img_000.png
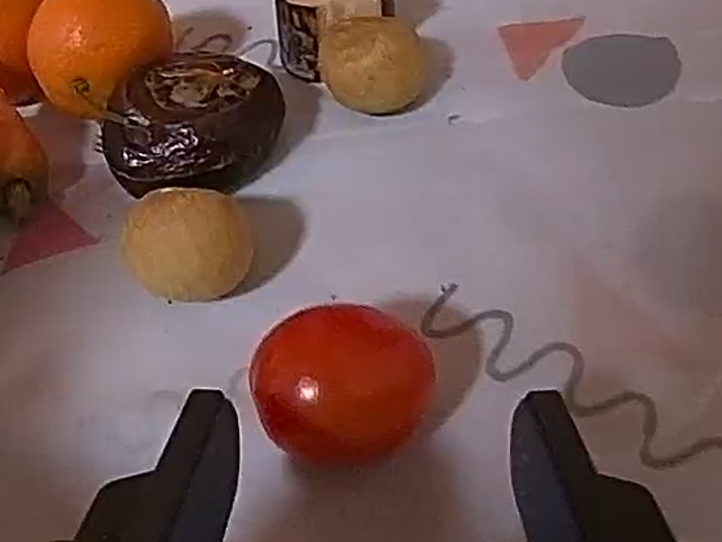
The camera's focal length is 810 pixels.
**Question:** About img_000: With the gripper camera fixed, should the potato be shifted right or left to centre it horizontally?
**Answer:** Right

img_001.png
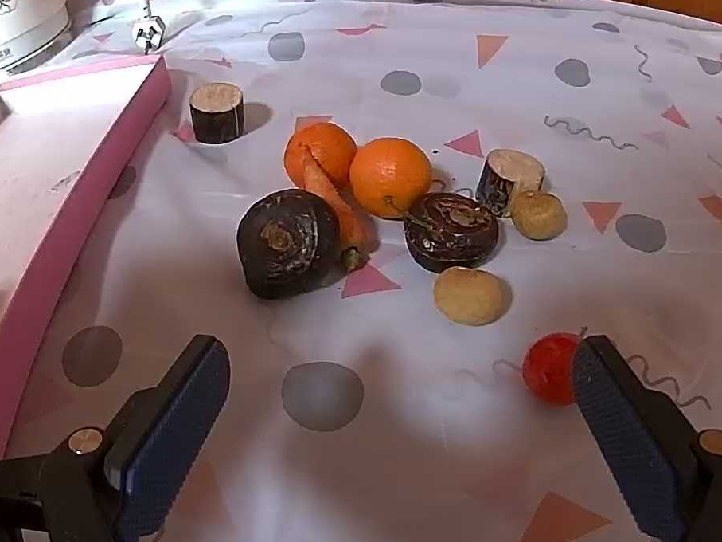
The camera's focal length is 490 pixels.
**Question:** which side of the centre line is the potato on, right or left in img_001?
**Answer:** Right

